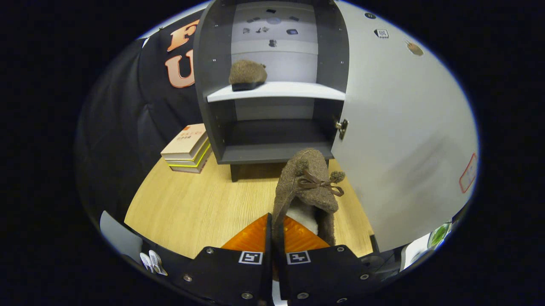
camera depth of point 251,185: 42.5 centimetres
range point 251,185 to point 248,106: 36.2 centimetres
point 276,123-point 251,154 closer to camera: Point 251,154
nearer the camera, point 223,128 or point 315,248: Point 315,248
